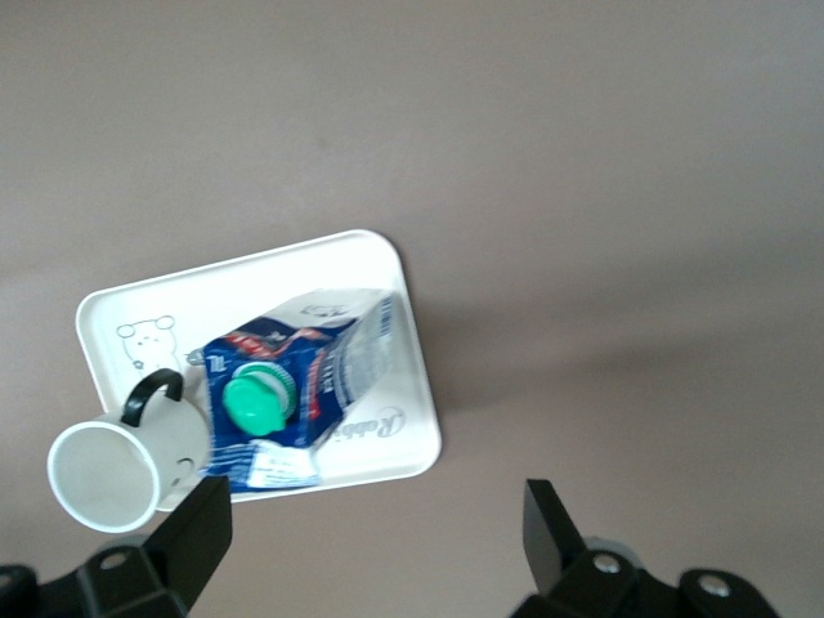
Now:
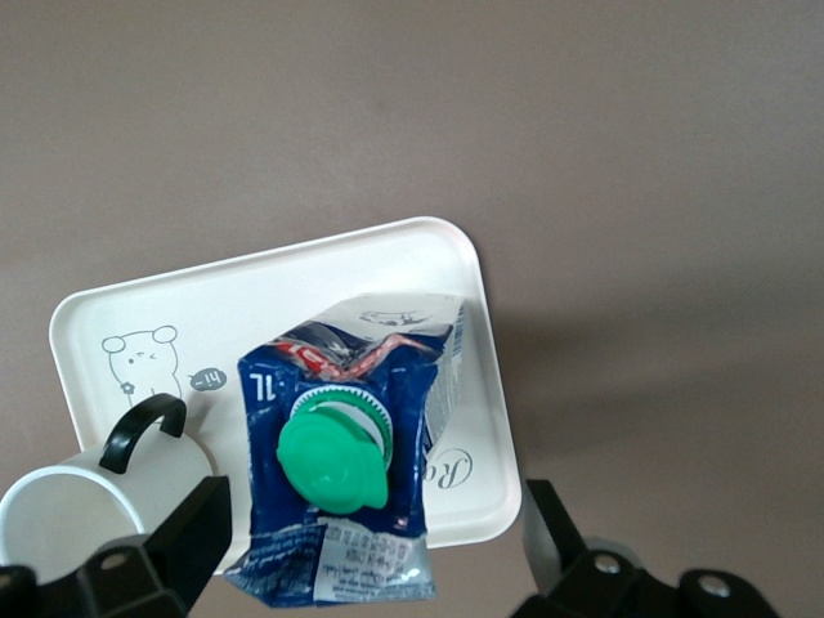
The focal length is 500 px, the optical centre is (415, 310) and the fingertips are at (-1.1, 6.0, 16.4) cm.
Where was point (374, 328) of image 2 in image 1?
[307, 320]
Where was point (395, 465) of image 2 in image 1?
[297, 408]
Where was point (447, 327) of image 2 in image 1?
[350, 320]
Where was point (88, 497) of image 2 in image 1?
[113, 444]
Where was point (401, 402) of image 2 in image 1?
[298, 371]
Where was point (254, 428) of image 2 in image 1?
[212, 388]
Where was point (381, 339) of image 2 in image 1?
[301, 332]
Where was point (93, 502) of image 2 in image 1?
[117, 448]
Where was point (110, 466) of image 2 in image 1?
[128, 421]
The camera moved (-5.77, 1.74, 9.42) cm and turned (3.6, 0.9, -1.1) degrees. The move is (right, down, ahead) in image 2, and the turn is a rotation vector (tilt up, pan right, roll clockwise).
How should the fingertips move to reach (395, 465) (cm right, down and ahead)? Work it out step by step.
Same point in image 1: (297, 408)
Lens distortion: small
With the camera's turn undone = (297, 408) rotated by (-3.6, -0.9, 1.1) degrees = (285, 439)
Parallax in x = 285 − 395 = -110 px
Pixels from centre = 285 − 415 = -130 px
Depth = (focal length × move right − pixels from centre × move ahead) / parallax = (500 × (-5.77) − (-130) × 9.42) / (-110) = (-2885 − (-1224.6)) / (-110) = -1660.4 / (-110) = 15.1 cm
Right of the camera = (x − centre x) × depth / focal length = (395 − 415) × 15.1 / 500 = -0.6 cm
Down from the camera = (y − centre y) × depth / focal length = (465 − 310) × 15.1 / 500 = 4.7 cm
From the fingertips = (right, down, depth) − fingertips = (-0.6, 4.7, 15.1) − (-1.1, 6.0, 16.4) = (0.5, -1.3, -1.3) cm
If I closed now, would that point be between the fingertips? maybe
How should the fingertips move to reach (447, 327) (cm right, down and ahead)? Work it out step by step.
Same point in image 1: (350, 320)
Lens distortion: small
With the camera's turn undone = (350, 320) rotated by (-3.6, -0.9, 1.1) degrees = (341, 350)
Parallax in x = 341 − 447 = -106 px
Pixels from centre = 341 − 415 = -74 px
Depth = (focal length × move right − pixels from centre × move ahead) / parallax = (500 × (-5.77) − (-74) × 9.42) / (-106) = (-2885 − (-697.08)) / (-106) = -2187.92 / (-106) = 20.6 cm
Right of the camera = (x − centre x) × depth / focal length = (447 − 415) × 20.6 / 500 = 1.3 cm
Down from the camera = (y − centre y) × depth / focal length = (327 − 310) × 20.6 / 500 = 0.7 cm
From the fingertips = (right, down, depth) − fingertips = (1.3, 0.7, 20.6) − (-1.1, 6.0, 16.4) = (2.4, -5.3, 4.2) cm
If I closed now, would that point be between the fingertips? no
